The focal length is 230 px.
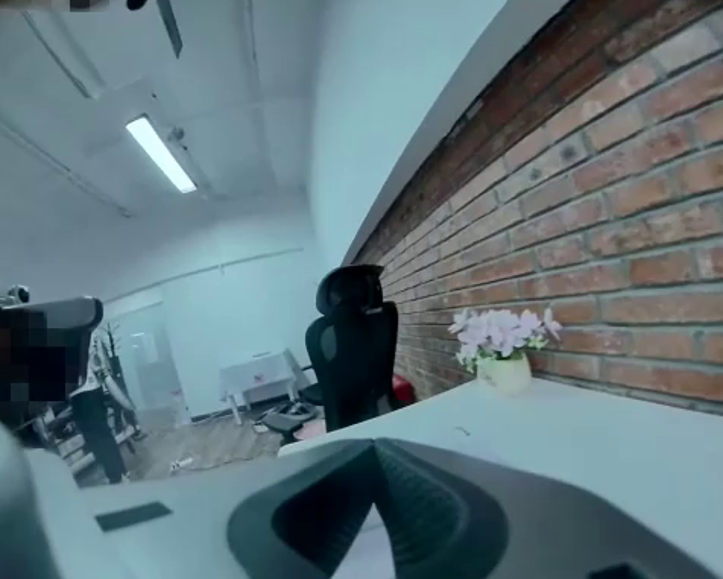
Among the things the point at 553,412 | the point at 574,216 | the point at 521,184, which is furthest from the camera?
the point at 521,184

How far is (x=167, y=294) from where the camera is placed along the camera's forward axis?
2871mm

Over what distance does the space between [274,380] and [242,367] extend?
413 millimetres

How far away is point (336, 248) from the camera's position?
1.986 m

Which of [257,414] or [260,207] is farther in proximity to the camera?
[260,207]

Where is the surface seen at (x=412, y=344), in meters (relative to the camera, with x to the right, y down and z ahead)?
(0.271, 0.288, 1.169)

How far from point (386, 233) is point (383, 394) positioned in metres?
0.842

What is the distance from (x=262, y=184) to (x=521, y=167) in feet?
12.325

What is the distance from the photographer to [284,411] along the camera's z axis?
2.320 meters

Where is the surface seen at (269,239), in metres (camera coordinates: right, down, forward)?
(-1.375, -0.773, 3.342)

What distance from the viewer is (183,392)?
8.719 ft

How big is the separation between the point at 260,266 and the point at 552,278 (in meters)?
3.426

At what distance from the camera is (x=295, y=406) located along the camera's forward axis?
2294mm

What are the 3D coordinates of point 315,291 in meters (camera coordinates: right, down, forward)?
(-0.684, 0.015, 3.359)

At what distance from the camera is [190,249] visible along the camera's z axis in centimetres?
305.1

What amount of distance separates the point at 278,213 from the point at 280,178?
20.56 inches

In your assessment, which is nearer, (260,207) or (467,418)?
(467,418)

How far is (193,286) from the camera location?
117.39 inches

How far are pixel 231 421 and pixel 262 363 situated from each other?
3.069 ft

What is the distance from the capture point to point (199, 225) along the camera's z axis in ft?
10.304

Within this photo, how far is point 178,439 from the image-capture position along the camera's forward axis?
201.0 cm

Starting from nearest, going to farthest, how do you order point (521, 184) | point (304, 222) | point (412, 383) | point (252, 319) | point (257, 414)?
1. point (521, 184)
2. point (412, 383)
3. point (257, 414)
4. point (252, 319)
5. point (304, 222)
